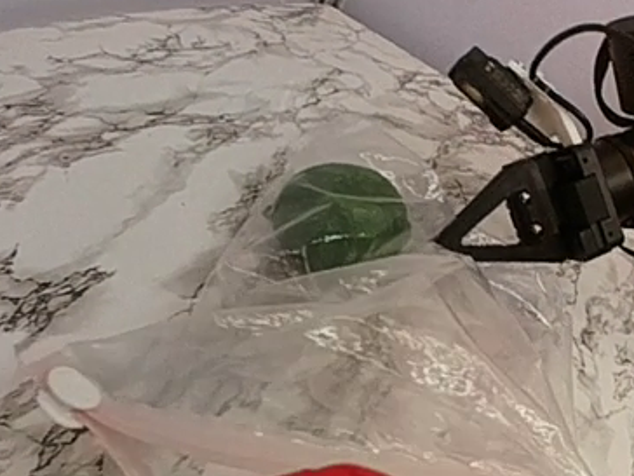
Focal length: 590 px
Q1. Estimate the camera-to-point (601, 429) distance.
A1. 13.3 inches

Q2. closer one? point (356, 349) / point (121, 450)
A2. Point (121, 450)

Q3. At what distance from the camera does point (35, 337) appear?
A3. 10.2 inches

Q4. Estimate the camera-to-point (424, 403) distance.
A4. 12.0 inches

